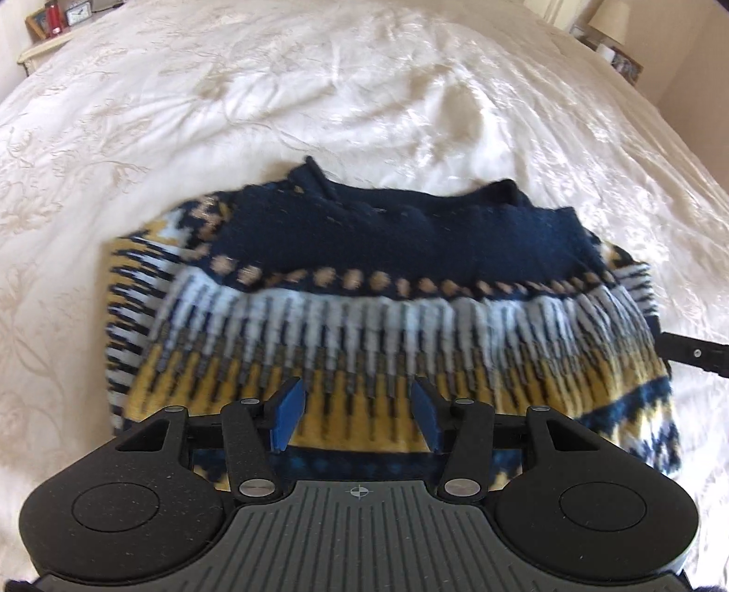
<question>Along the viewing direction, how far away is the spot at pixel (607, 288)? Measure in meters.</question>
<answer>Its depth is about 0.249m.</answer>
<question>how far away is the bed seen at (409, 89) from the camera in this shot
Measure in meters.</question>
<answer>About 0.383m.</answer>
<question>Which of the knitted sweater seen at (372, 321) and the spot at pixel (435, 75) is the camera farther from?</question>
<answer>The spot at pixel (435, 75), it's more distant.</answer>
<question>In terms of distance from the camera, by what margin does the spot at pixel (501, 70) exceed the spot at pixel (264, 192)? Measure in meters.</question>
<answer>Approximately 0.297m.</answer>
<question>How far off is the spot at pixel (562, 190) from whoever took this picture? Measure in meters.</question>
<answer>About 0.328m.</answer>
<question>For the spot at pixel (431, 215) and the spot at pixel (193, 232), how much farther from the camera is the first? Measure in meters.</question>
<answer>Roughly 0.050m farther from the camera.</answer>
<question>From the knitted sweater seen at (372, 321), how far is the bed seen at (409, 89)? Measure in meters.</question>
<answer>It's about 0.337m.</answer>
